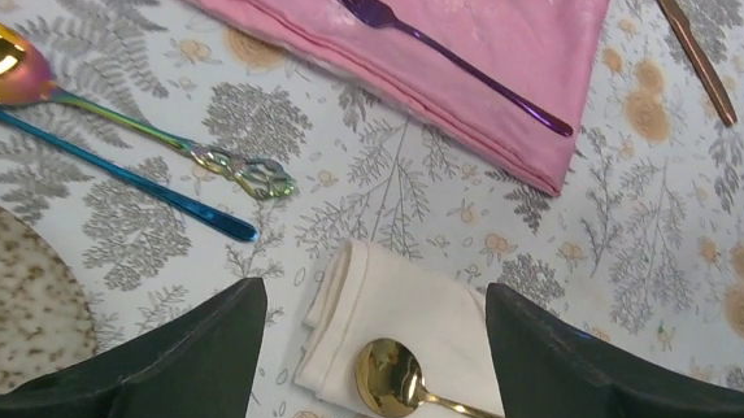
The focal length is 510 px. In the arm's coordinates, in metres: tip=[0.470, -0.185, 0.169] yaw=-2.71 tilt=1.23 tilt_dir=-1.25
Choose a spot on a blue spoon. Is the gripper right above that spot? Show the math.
Blue spoon: at (222, 221)
Spot straight below the gripper: (300, 345)
Error right in the picture ~ -0.048 m
Error up in the picture ~ 0.066 m
Picture right, in the arm's axes = (cos(yaw), sin(yaw)) = (cos(-2.71), sin(-2.71)) = (-0.908, -0.418)
Picture up, in the arm's axes = (-sin(yaw), cos(yaw)) = (0.418, -0.908)
Move = error right * picture right + error up * picture up = -0.048 * (-0.908, -0.418) + 0.066 * (0.418, -0.908) = (0.071, -0.040) m
New position = tip + move = (0.470, -0.185) + (0.071, -0.040) = (0.541, -0.225) m
Length of the move = sqrt(0.071**2 + (-0.040)**2) = 0.081 m
Lined up (within 0.02 m)? 0.081 >= 0.02, so no
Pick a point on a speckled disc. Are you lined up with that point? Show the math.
Speckled disc: at (31, 317)
Spot straight below the gripper: (300, 345)
Error right in the picture ~ -0.130 m
Error up in the picture ~ 0.007 m
Picture right, in the arm's axes = (cos(yaw), sin(yaw)) = (cos(-2.71), sin(-2.71)) = (-0.908, -0.418)
Picture up, in the arm's axes = (-sin(yaw), cos(yaw)) = (0.418, -0.908)
Move = error right * picture right + error up * picture up = -0.130 * (-0.908, -0.418) + 0.007 * (0.418, -0.908) = (0.121, 0.048) m
New position = tip + move = (0.470, -0.185) + (0.121, 0.048) = (0.591, -0.137) m
Length of the move = sqrt(0.121**2 + 0.048**2) = 0.130 m
Lined up (within 0.02 m)? 0.130 >= 0.02, so no
